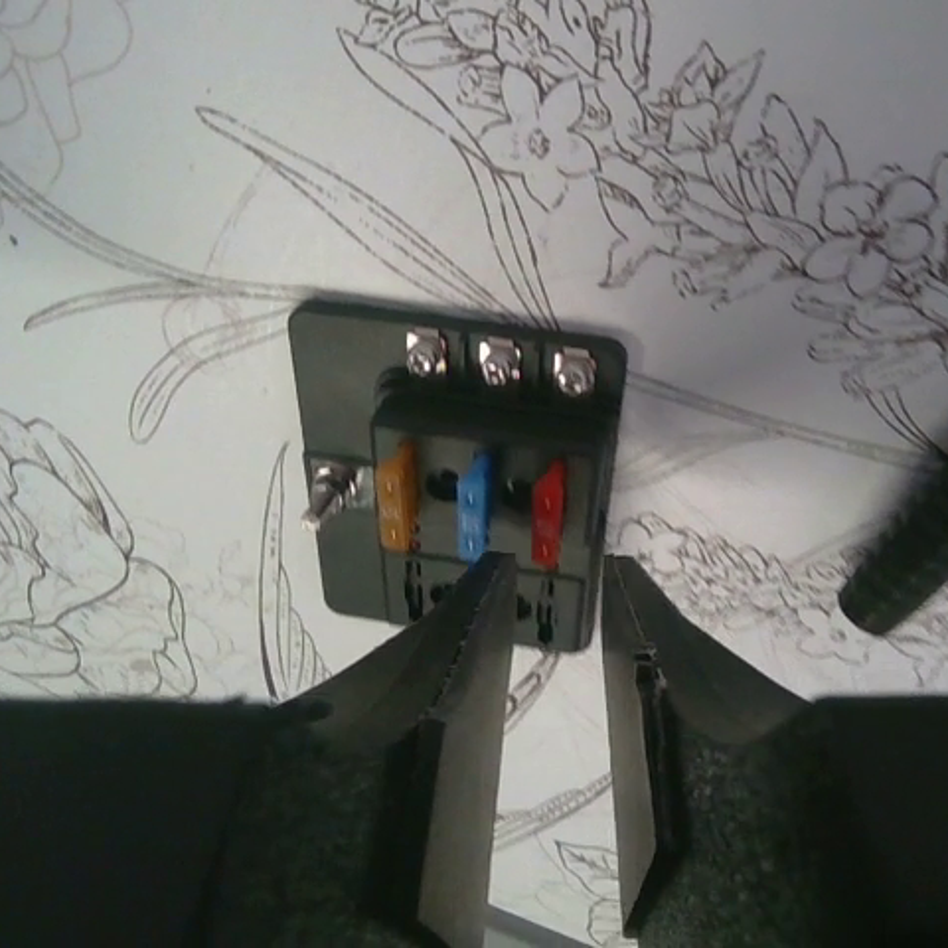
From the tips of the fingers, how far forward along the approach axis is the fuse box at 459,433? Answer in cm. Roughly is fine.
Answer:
2 centimetres
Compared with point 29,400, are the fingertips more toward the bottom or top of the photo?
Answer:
Bottom
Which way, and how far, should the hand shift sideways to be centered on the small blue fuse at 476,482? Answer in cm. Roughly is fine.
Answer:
1 centimetre left
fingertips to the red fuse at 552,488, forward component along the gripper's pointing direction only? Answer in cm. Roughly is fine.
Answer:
1 centimetre
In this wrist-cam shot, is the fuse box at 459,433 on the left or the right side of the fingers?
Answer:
Left
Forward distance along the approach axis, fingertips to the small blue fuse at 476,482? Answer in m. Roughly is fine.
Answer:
0.01 metres
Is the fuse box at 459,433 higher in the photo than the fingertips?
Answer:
Yes
